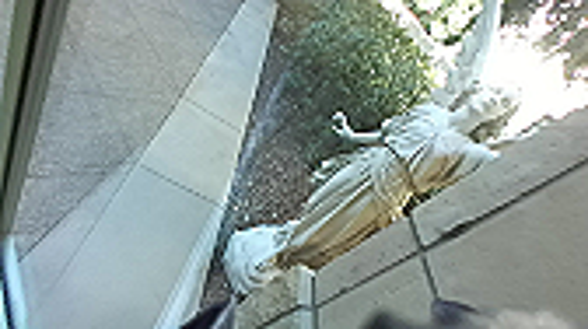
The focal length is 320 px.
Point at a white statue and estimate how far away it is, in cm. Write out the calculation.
Location: (355, 204)
Edges: (226, 256), (489, 88)
Size in pixels = √((489 - 226)² + (256 - 88)²) = 312 px
Real size ≈ 124.0 cm
Distance = focal length · real size / size in pixels = 320 · 124.0 / 312 = 127.2 cm
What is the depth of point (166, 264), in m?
1.301
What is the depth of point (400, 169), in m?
1.085
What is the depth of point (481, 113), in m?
1.091
